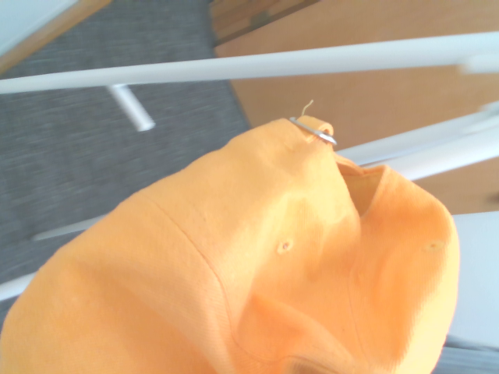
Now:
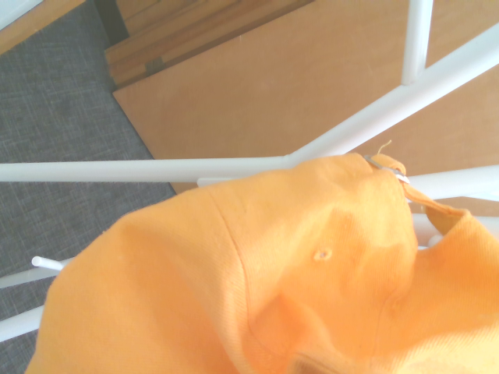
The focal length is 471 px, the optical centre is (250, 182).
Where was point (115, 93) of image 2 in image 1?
[216, 49]
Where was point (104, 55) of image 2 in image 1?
[208, 9]
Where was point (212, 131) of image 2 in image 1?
[314, 92]
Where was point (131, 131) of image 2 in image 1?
[228, 89]
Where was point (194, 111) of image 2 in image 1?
hidden
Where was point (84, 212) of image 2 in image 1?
[181, 165]
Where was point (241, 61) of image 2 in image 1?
[356, 16]
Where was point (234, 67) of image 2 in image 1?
[347, 23]
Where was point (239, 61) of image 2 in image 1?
[354, 16]
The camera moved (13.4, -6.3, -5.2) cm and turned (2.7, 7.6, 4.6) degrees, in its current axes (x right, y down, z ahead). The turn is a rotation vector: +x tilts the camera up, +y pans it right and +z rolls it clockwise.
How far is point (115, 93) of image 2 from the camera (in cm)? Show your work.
In image 1: (216, 49)
Lens distortion: small
Without the rotation = (216, 49) rotated by (-2.7, -7.6, -4.6) degrees = (143, 76)
Shift in x = 143 - 115 = 28 px
Pixels from centre = 143 - 250 = -107 px
Depth = (focal length × move right - pixels from centre × move ahead) / shift = (471 × 13.4 - (-107) × (-5.2)) / 28 = (6311.4 - 556.4) / 28 = 5755 / 28 = 205.5 cm
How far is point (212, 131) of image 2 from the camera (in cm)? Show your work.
In image 1: (314, 92)
Lens distortion: small
Without the rotation = (314, 92) rotated by (-2.7, -7.6, -4.6) degrees = (245, 113)
Shift in x = 245 - 212 = 33 px
Pixels from centre = 245 - 250 = -5 px
Depth = (focal length × move right - pixels from centre × move ahead) / shift = (471 × 13.4 - (-5) × (-5.2)) / 33 = (6311.4 - 26) / 33 = 6285.4 / 33 = 190.5 cm
